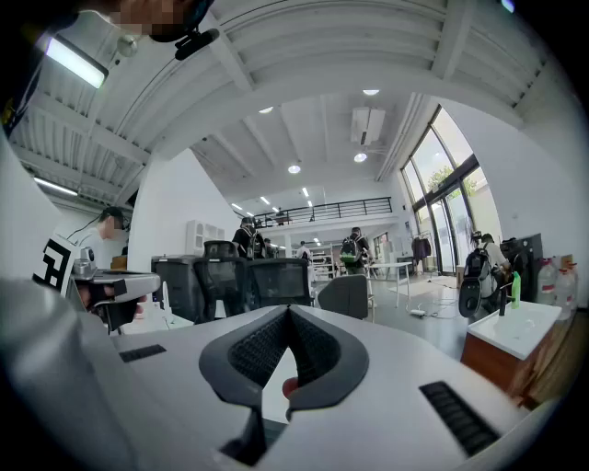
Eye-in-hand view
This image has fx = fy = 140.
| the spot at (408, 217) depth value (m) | 4.3 |
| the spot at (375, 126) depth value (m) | 3.4 |
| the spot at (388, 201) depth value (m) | 5.3 |
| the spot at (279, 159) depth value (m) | 5.4 |
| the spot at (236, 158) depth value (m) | 4.8 |
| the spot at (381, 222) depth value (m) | 5.2 |
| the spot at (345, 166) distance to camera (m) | 5.6 |
